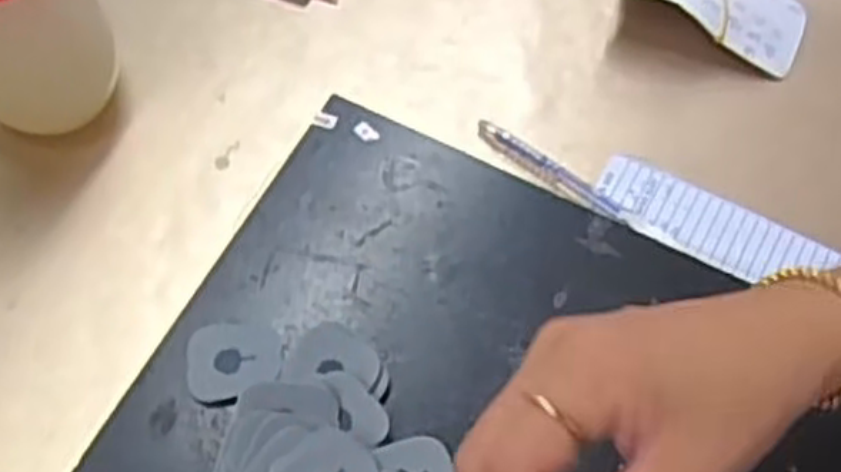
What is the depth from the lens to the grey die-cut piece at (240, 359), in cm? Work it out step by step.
Opposite edges: (185, 364), (282, 364)
Actual size parallel to the image plane ~ 3.9 cm
Apparent size = 282 - 185 = 97 px
Focal length ~ 1030 px
Distance from the camera = focal length * actual size / apparent size = 1030 * 3.9 / 97 = 41.4 cm
